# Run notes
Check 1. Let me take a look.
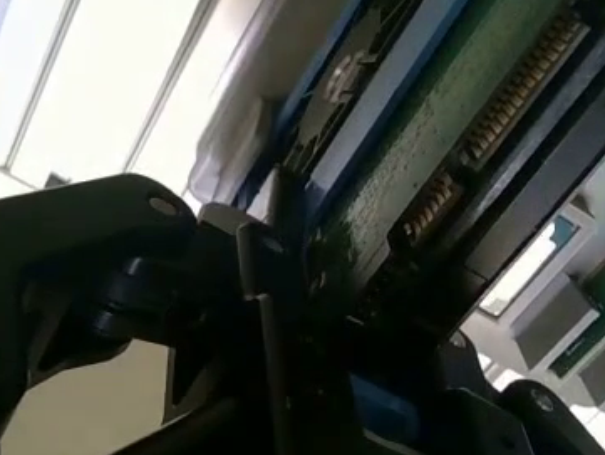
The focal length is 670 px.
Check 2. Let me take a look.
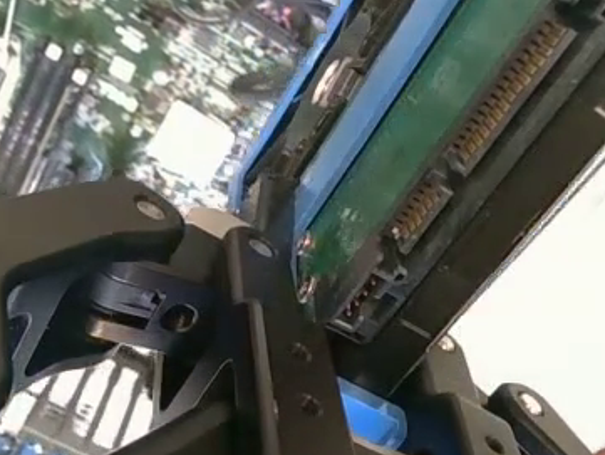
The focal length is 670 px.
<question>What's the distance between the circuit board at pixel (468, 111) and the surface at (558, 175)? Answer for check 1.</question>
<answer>approx. 1.7 centimeters</answer>
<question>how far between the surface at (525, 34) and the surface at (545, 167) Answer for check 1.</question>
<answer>approx. 2.0 centimeters</answer>
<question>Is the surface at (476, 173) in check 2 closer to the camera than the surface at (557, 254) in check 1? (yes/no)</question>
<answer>yes</answer>
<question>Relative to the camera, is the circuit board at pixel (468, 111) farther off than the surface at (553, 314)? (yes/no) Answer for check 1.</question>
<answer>no</answer>
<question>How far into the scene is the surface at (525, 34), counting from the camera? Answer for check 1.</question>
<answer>approx. 10.2 centimeters</answer>
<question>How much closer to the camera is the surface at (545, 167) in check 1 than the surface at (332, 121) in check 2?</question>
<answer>4.3 centimeters</answer>
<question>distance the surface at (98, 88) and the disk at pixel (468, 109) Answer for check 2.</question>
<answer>approx. 38.7 centimeters</answer>
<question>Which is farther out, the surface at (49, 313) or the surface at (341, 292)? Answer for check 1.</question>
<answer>the surface at (341, 292)</answer>
